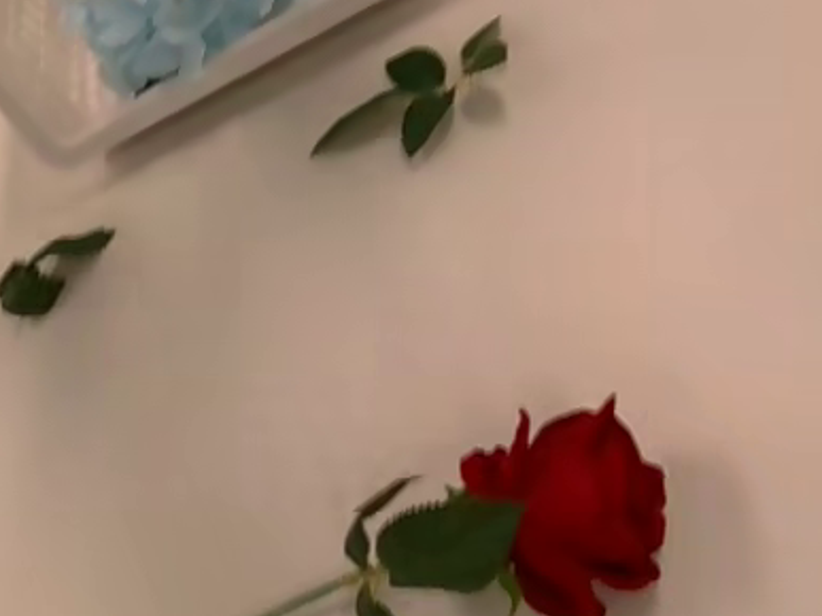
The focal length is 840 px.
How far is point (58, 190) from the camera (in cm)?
69.3
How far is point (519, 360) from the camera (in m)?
0.426
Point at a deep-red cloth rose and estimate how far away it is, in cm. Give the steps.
Pixel: (587, 495)
Edges: (538, 432), (623, 589)
Size in pixels = √((623 − 538)² + (589 − 432)²) = 179 px
True size ≈ 6.9 cm
Depth = focal length × true size ÷ size in pixels = 840 × 6.9 ÷ 179 = 32.4 cm
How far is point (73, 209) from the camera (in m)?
0.669
